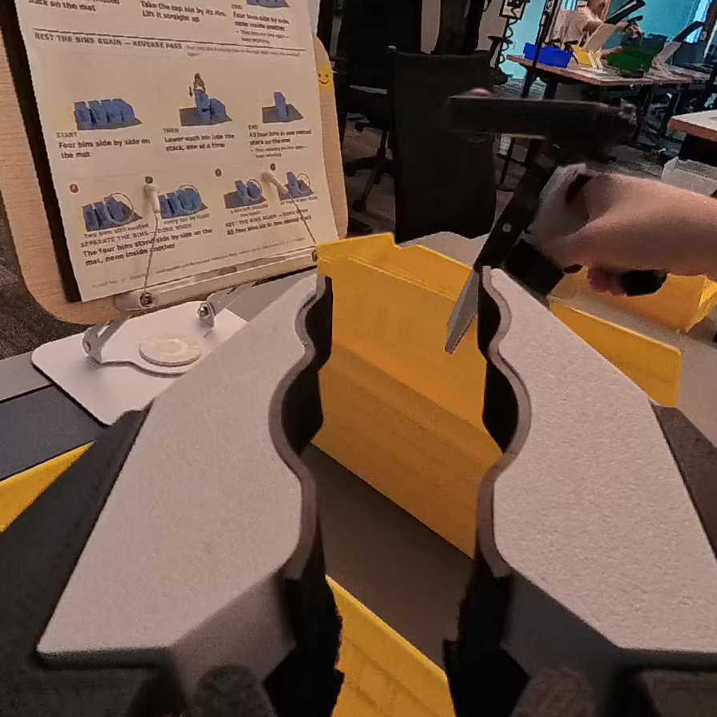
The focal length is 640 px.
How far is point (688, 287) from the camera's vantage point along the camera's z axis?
0.979 meters

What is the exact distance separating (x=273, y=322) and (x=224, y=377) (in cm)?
1.7

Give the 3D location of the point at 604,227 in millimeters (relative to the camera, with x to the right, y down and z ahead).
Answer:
(152, -82, 382)

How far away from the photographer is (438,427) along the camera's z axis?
1.639ft

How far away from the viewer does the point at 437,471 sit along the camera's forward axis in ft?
1.697

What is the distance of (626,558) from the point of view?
0.071 m

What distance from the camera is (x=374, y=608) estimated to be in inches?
18.84

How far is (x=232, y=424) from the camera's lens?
0.093 m

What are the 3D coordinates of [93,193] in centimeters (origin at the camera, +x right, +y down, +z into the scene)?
(-19.7, -12.5, 49.5)

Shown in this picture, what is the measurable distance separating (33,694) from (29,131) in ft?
1.578

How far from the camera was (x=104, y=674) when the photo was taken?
0.065 m

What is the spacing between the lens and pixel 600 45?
4642mm

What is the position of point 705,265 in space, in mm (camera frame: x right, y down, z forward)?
(200, -54, 352)

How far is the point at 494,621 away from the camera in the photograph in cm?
7.7
